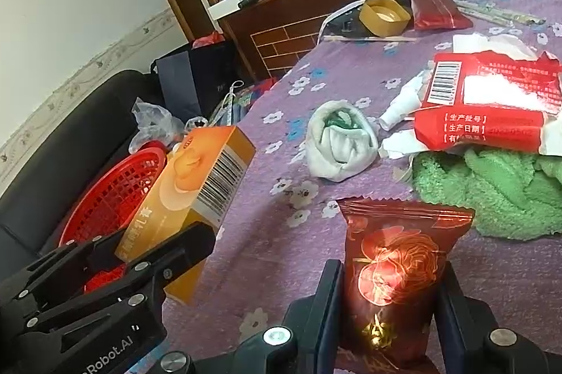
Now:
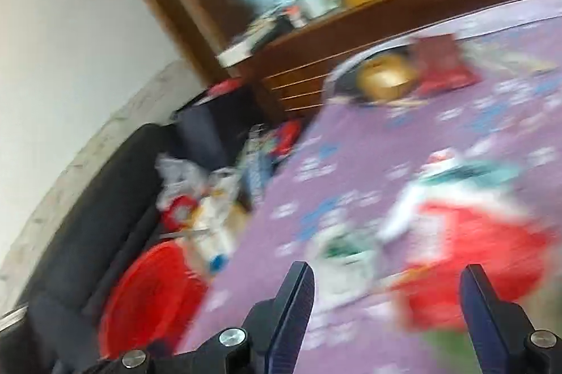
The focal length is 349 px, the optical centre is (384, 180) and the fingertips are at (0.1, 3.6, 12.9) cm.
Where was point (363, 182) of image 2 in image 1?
[354, 93]
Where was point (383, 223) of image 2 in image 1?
[377, 117]
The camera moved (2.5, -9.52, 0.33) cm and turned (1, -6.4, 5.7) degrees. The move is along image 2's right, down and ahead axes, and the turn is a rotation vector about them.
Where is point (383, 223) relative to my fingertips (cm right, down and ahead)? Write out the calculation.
Match in image 1: (377, 117)
Lens distortion: small
Without the rotation = (377, 117) rotated by (-1, 6.4, -5.7) degrees = (410, 122)
Disparity in y = 122 − 223 = -101 px
Pixels from centre = 122 − 180 = -58 px
Depth = (focal length × move down − pixels from centre × move ahead) ÷ disparity = (349 × (-9.52) − (-58) × 0.33) ÷ (-101) = (-3322.48 − (-19.14)) ÷ (-101) = -3303.34 ÷ (-101) = 32.7 cm
Right of the camera = (x − centre x) × depth ÷ focal length = (383 − 384) × 32.7 ÷ 349 = -0.1 cm
Down from the camera = (y − centre y) × depth ÷ focal length = (223 − 180) × 32.7 ÷ 349 = 4.0 cm
From the fingertips = (right, down, depth) − fingertips = (-0.1, 4.0, 32.7) − (0.1, 3.6, 12.9) = (-0.2, 0.4, 19.8) cm
If I closed now, would that point be between the fingertips? no
